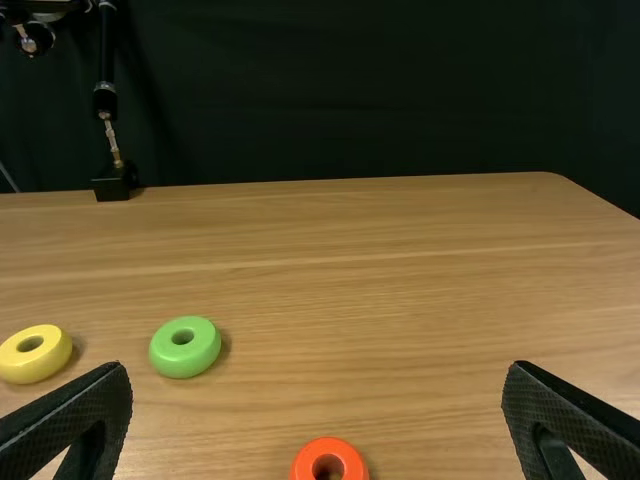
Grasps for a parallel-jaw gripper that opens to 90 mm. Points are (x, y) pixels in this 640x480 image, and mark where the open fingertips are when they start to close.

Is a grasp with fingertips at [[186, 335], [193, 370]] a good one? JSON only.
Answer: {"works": false, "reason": "too_narrow"}

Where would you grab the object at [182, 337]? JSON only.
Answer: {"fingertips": [[136, 369], [234, 338]]}

